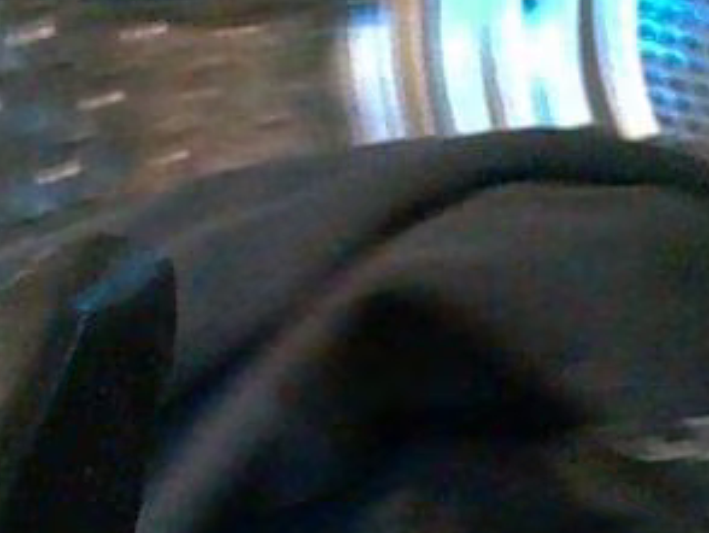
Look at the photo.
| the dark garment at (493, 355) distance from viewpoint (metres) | 0.13 |
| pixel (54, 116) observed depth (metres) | 0.40 |
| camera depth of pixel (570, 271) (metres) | 0.13 |
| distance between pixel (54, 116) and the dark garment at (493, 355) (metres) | 0.32 |
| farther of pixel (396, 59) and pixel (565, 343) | pixel (396, 59) |
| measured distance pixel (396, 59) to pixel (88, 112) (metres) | 0.18 |
